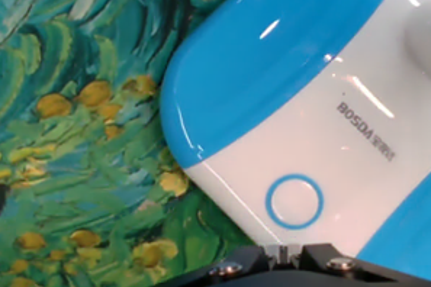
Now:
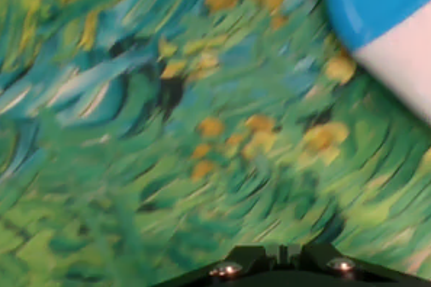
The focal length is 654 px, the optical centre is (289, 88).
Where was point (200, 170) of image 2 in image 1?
[18, 286]
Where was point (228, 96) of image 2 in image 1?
[55, 207]
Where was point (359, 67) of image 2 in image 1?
[192, 182]
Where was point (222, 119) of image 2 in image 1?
[45, 233]
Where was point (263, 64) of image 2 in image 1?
[94, 175]
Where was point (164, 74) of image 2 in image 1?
out of view
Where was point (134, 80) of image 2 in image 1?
out of view
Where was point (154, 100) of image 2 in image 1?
out of view
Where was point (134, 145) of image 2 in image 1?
out of view
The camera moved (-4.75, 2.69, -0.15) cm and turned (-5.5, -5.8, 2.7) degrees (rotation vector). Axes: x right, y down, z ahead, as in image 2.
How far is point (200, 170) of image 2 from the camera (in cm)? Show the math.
In image 1: (18, 286)
Lens distortion: small
With the camera's turn undone = (18, 286) rotated by (5.5, 5.8, -2.7) degrees = (106, 224)
Shift in x = 106 - 200 = -94 px
Pixels from centre = 106 - 289 = -183 px
Depth = (focal length * move right - pixels from centre * move ahead) / shift = (654 * (-4.75) - (-183) * (-0.15)) / (-94) = (-3106.5 - 27.45) / (-94) = -3133.95 / (-94) = 33.3 cm
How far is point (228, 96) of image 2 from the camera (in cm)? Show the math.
In image 1: (55, 207)
Lens distortion: small
With the camera's turn undone = (55, 207) rotated by (5.5, 5.8, -2.7) degrees = (134, 149)
Shift in x = 134 - 228 = -94 px
Pixels from centre = 134 - 289 = -155 px
Depth = (focal length * move right - pixels from centre * move ahead) / shift = (654 * (-4.75) - (-155) * (-0.15)) / (-94) = (-3106.5 - 23.25) / (-94) = -3129.75 / (-94) = 33.3 cm
